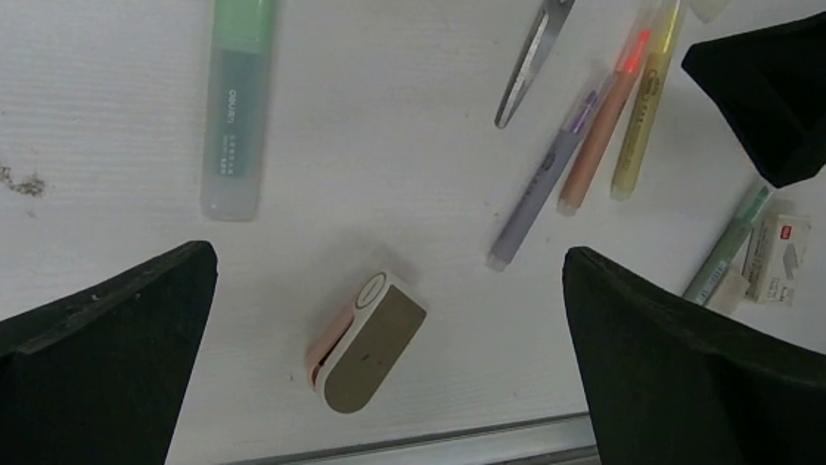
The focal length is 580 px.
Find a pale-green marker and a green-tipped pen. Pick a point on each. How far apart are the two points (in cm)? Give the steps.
Pale-green marker: at (242, 76), depth ≈ 24.1 cm
Green-tipped pen: at (726, 247), depth ≈ 34.5 cm
Offset in the image plane ≈ 27.4 cm
Depth offset = 34.5 − 24.1 = 10.4 cm
Total distance = √(offset in the image plane² + depth offset²) = √(27.4² + 10.4²) = 29.3 cm
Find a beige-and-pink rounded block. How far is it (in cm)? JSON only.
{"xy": [365, 340], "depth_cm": 25.4}
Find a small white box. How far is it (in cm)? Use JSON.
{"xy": [779, 259], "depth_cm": 35.3}
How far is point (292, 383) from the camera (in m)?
0.284
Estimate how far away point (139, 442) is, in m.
0.109
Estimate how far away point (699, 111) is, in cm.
33.1
